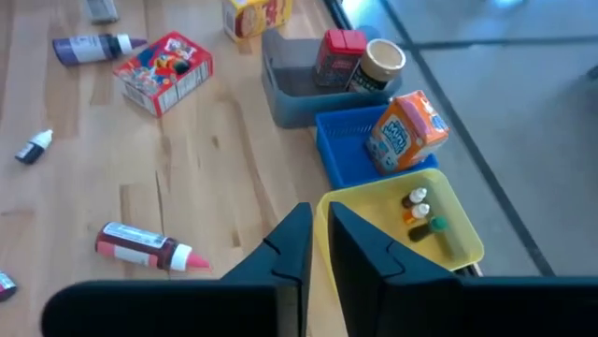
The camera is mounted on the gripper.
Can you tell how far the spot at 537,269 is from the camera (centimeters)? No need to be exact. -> 139cm, roughly.
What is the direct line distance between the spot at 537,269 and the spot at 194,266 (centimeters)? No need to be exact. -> Approximately 166cm.
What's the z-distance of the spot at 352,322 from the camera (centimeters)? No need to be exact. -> Around 8cm.
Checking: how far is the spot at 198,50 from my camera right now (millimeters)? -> The camera is 456mm from the spot at 198,50.
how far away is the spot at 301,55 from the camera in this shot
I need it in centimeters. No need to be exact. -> It's 51cm away.
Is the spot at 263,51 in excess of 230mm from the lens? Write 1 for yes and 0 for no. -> 1
